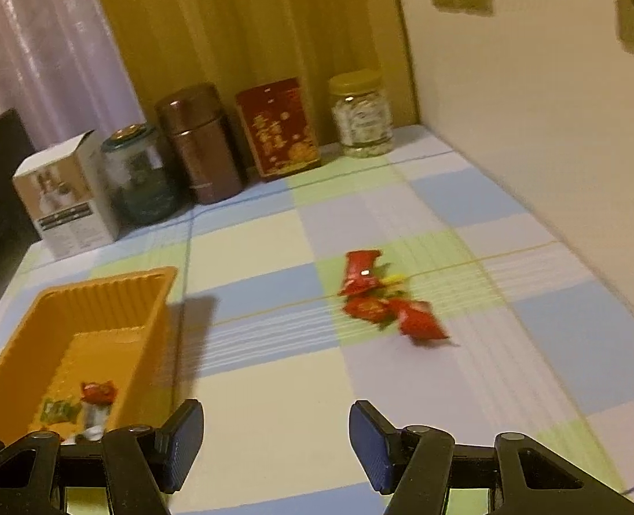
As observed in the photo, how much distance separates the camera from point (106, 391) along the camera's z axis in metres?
0.372

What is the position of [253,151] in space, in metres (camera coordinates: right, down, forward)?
(-0.102, -0.179, 0.706)

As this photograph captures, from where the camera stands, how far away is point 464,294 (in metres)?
0.428

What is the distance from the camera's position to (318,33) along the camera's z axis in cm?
70.6

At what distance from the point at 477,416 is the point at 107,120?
64.11 inches

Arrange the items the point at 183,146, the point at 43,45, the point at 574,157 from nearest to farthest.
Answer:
1. the point at 574,157
2. the point at 183,146
3. the point at 43,45

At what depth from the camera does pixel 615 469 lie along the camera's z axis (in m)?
0.238

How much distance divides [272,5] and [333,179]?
33.1 cm

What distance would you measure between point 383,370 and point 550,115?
338mm

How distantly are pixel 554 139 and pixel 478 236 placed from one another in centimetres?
15.3

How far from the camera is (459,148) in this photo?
69.7 centimetres

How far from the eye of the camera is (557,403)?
0.988 ft

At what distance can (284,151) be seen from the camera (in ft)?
2.349

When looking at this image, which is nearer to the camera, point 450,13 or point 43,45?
point 450,13

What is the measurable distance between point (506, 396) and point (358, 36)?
2.156 ft

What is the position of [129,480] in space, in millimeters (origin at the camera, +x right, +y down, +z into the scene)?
(-34, 40, 66)

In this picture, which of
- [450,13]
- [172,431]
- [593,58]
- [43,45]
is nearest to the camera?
[172,431]

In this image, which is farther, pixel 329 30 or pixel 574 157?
pixel 329 30

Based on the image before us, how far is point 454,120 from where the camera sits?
0.680 meters

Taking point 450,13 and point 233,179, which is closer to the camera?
point 450,13

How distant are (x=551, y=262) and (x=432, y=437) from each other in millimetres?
422

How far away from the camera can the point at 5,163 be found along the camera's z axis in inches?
32.85

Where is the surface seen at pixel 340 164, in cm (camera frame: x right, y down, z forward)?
(4.1, -16.1, 73.9)
